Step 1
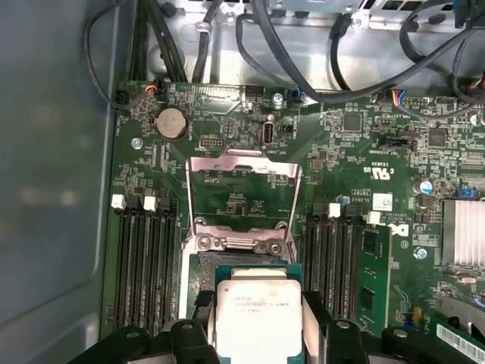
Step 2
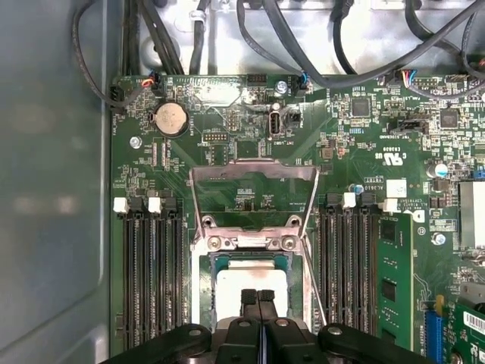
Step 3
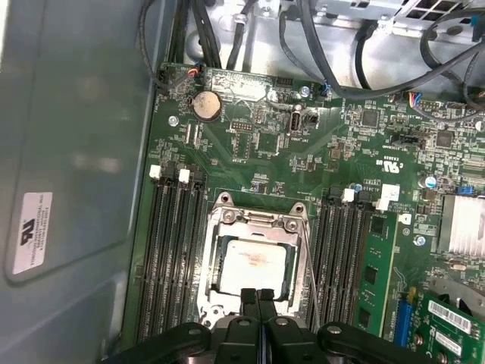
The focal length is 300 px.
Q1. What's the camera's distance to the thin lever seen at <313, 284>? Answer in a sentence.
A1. The thin lever seen at <313, 284> lies at roughly 221 mm from the camera.

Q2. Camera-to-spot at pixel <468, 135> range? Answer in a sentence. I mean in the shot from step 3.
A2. The distance between the lens and the spot at pixel <468, 135> is 225 mm.

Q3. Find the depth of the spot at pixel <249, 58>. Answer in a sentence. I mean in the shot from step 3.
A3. Relative to the camera, the spot at pixel <249, 58> sits at a depth of 240 mm.

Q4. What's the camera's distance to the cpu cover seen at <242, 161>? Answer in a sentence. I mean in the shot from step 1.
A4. The depth of the cpu cover seen at <242, 161> is 201 mm.

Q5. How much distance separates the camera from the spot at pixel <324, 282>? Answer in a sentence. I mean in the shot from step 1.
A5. The z-distance from the camera to the spot at pixel <324, 282> is 196 mm.

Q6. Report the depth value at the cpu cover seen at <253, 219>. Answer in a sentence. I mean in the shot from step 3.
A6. The z-distance from the camera to the cpu cover seen at <253, 219> is 218 mm.

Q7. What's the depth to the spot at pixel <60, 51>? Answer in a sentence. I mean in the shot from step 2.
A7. The camera depth at the spot at pixel <60, 51> is 142 mm.

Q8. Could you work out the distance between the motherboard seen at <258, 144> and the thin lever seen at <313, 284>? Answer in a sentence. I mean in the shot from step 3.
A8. The distance of the motherboard seen at <258, 144> from the thin lever seen at <313, 284> is about 112 mm.

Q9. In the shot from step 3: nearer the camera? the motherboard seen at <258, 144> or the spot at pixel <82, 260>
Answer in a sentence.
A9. The motherboard seen at <258, 144> and the spot at pixel <82, 260> differ in depth, and the closer of them is the spot at pixel <82, 260>.

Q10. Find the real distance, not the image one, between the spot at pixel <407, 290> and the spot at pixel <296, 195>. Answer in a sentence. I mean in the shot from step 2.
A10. The distance separating the spot at pixel <407, 290> and the spot at pixel <296, 195> is roughly 80 mm.

